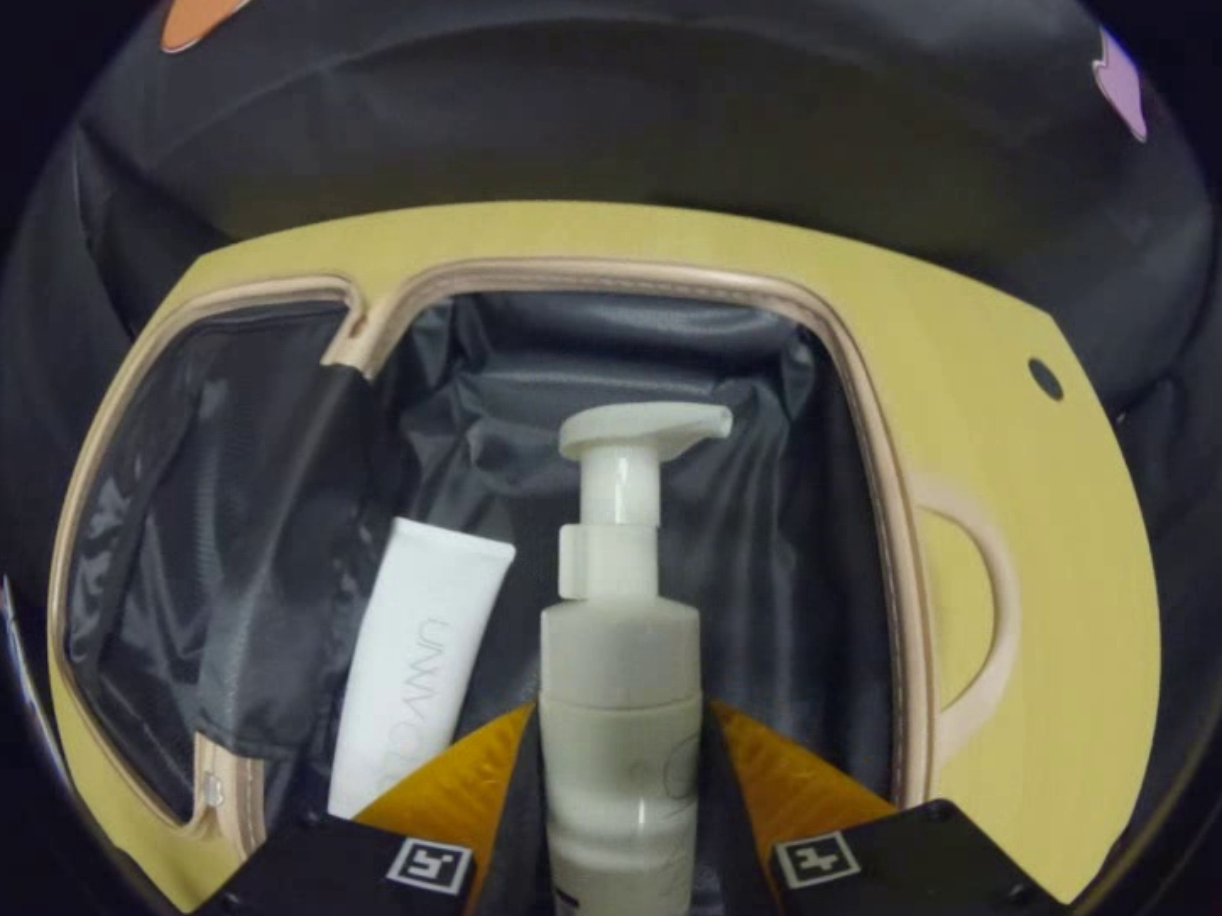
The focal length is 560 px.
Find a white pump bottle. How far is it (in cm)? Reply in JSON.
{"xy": [621, 695], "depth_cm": 11.4}
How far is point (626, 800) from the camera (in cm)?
11.0
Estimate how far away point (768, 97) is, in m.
0.364
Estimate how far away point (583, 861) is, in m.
0.108
